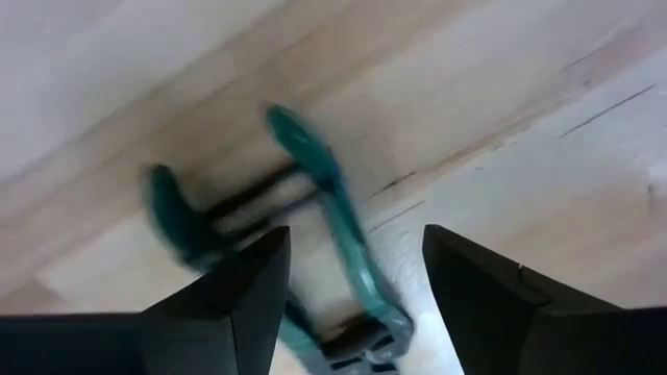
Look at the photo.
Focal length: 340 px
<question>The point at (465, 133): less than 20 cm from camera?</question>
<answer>yes</answer>
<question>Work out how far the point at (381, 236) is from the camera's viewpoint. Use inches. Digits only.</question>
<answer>4.9</answer>
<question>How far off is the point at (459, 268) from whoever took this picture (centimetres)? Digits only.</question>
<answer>8.2</answer>
